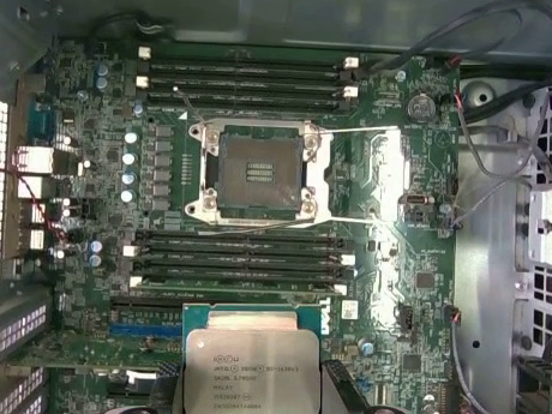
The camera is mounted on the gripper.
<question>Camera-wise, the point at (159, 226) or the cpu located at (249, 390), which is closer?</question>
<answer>cpu located at (249, 390)</answer>
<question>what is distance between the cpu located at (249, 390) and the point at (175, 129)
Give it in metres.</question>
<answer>0.224</answer>
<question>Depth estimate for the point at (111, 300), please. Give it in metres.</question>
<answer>0.328</answer>
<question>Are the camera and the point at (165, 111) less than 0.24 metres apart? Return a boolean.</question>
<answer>False</answer>
